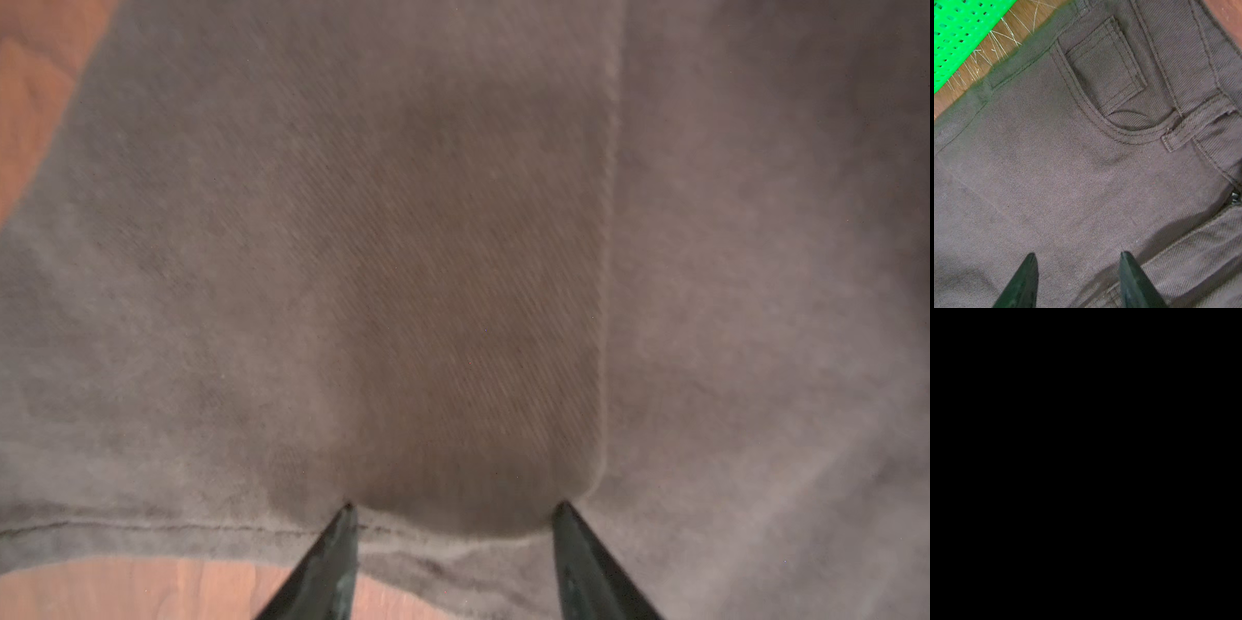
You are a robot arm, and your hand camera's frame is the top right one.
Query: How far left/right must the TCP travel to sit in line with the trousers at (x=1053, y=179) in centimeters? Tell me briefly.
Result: 2.5 centimetres left to line up with the trousers at (x=1053, y=179).
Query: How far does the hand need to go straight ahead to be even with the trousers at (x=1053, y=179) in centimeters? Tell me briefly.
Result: 9.7 centimetres forward.
